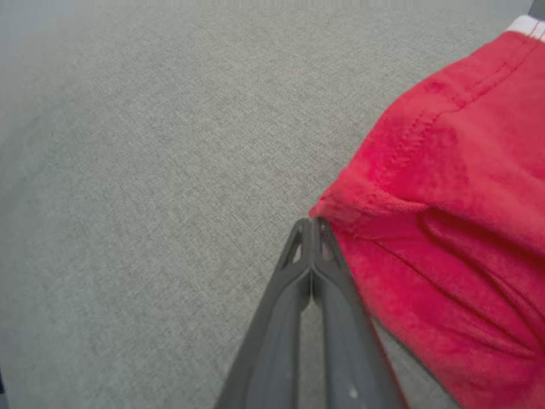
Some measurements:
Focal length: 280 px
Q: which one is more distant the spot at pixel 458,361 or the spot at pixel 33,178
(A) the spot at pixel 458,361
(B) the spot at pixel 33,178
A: B
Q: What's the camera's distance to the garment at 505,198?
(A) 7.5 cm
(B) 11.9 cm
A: A
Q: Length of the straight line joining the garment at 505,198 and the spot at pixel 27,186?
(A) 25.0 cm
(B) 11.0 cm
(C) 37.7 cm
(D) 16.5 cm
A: A
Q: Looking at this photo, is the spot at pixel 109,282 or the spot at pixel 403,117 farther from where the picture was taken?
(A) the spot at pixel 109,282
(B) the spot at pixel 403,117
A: A
